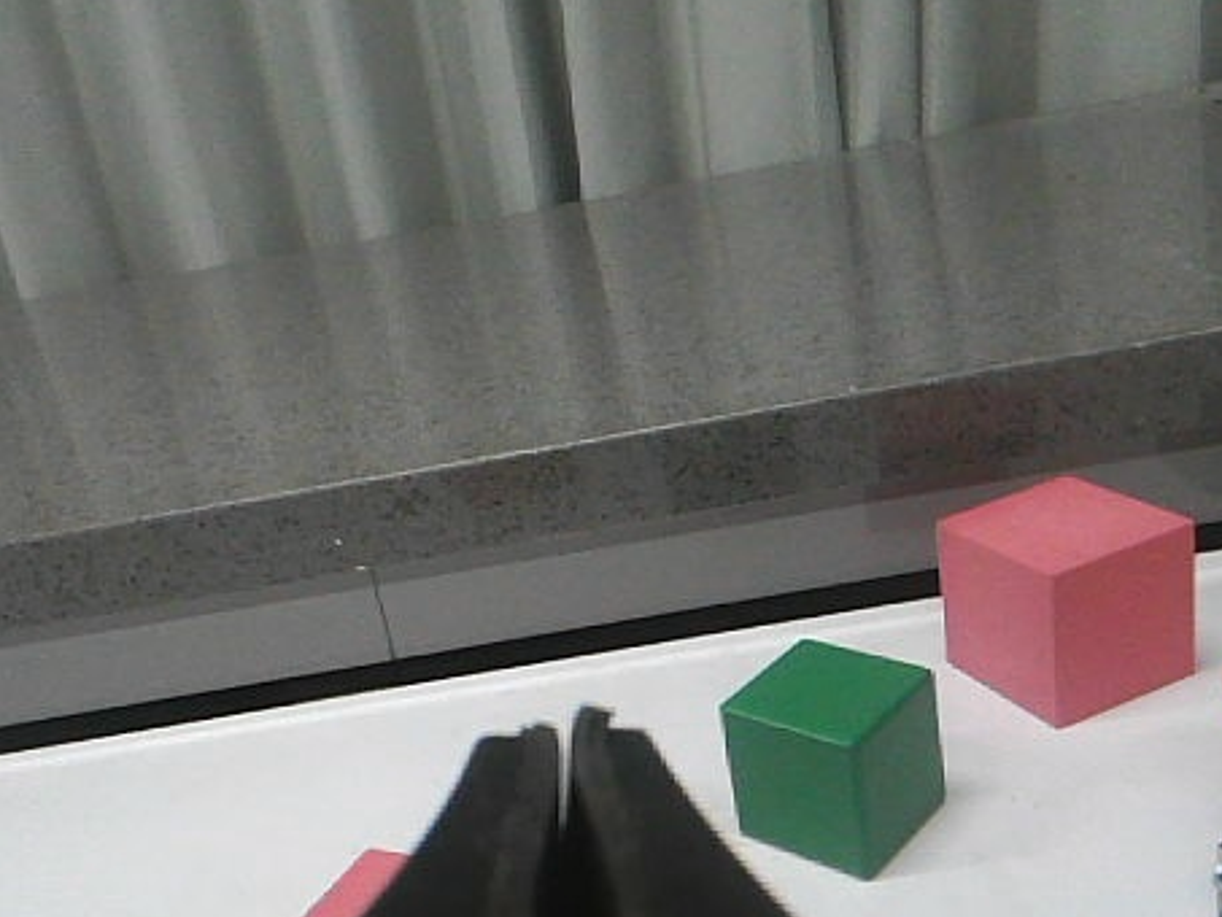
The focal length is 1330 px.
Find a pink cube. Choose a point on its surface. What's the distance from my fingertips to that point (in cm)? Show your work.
Where the fingertips would meet: pixel (555, 895), depth ~ 11.6 cm
Pink cube: pixel (1064, 573), depth ~ 43.9 cm
Ahead = object depth - fingertip depth = 43.9 - 11.6 = 32.3 cm
Right of the fingertips ~ 16.6 cm
Down from the fingertips ~ -1.5 cm
Total distance = sqrt(ahead**2 + right**2 + down**2) = sqrt(32.3**2 + 16.6**2 + (-1.5)**2) = 36.3 cm
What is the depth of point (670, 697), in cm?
52.6
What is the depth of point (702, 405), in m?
0.539
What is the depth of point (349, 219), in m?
1.108
